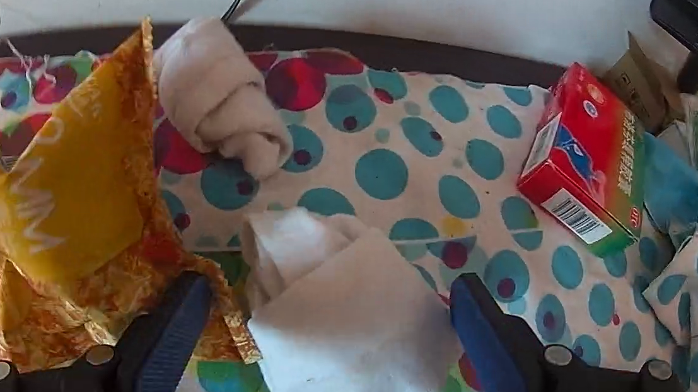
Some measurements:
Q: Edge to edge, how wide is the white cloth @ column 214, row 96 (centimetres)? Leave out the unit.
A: 3.8
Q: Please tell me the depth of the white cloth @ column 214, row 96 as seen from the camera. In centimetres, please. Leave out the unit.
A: 13.4
